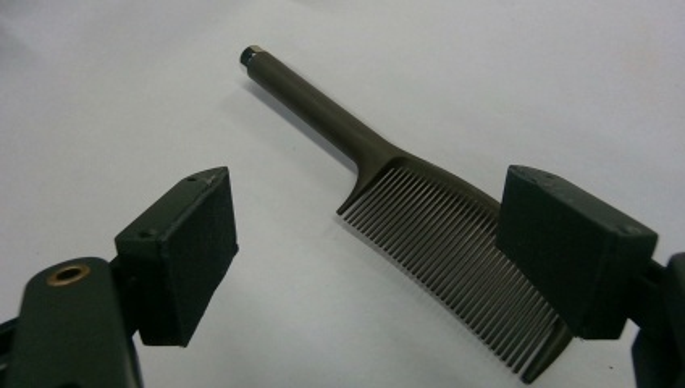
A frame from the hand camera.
Query: From the camera, how far is the comb located at (440, 235), in inches? Round it. Reply in plain English.
Result: Seen from the camera, the comb located at (440, 235) lies at a depth of 6 in.
Query: Compare the depth of pixel (440, 296) and pixel (592, 130); which is closer to the camera? Reply in plain English.
Result: Out of pixel (440, 296) and pixel (592, 130), closest to the camera is pixel (440, 296).
Query: Figure out whether pixel (186, 59) or pixel (333, 240) is nearer the camera. Reply in plain English.
Result: Between pixel (333, 240) and pixel (186, 59), the lens is nearest to pixel (333, 240).
Query: Kindly provide the distance between the comb located at (440, 235) and pixel (333, 240). (Unit: inches) Round it. Reply in plain English.
Result: The estimated distance from pixel (333, 240) to the comb located at (440, 235) is 2 in.
Query: What's the depth of pixel (538, 133) in this frame, in inches? Round it. Reply in plain English.
Result: Along the camera's viewing axis, pixel (538, 133) is 7 in out.
Query: Work out how far pixel (608, 131) is from the camera's viewpoint. (Unit: inches) Round it. Reply in plain English.
Result: Pixel (608, 131) sits 7 in from the camera.
Query: depth from camera for pixel (663, 54)
(Unit: inches) Round it. Reply in plain English.
Result: Relative to the camera, pixel (663, 54) sits at a depth of 8 in.
